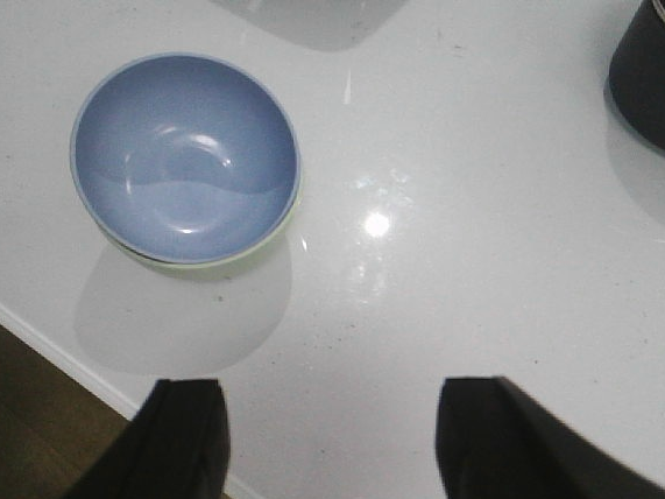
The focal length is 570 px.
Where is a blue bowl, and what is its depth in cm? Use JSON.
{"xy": [186, 154], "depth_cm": 40.2}
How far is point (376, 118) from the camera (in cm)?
46.5
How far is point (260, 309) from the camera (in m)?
0.38
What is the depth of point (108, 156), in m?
0.37
